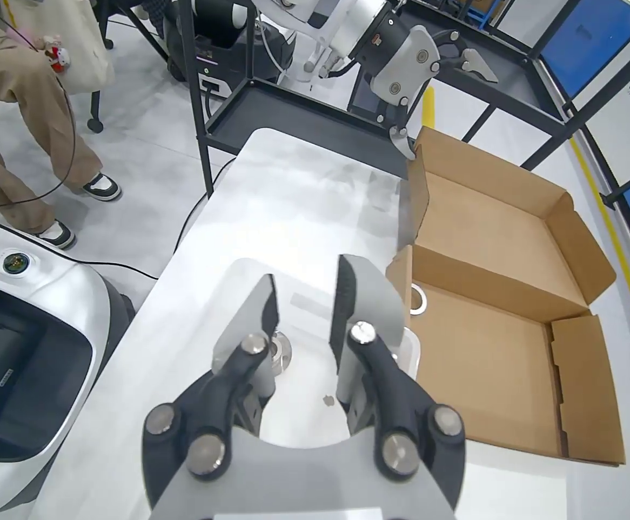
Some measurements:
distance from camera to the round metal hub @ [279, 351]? 28.9 centimetres.
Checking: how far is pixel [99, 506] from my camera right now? 20.4 centimetres.
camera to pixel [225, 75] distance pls 126.6 centimetres.
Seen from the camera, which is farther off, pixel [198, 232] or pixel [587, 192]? Pixel [587, 192].
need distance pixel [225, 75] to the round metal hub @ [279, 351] 147.2 centimetres.
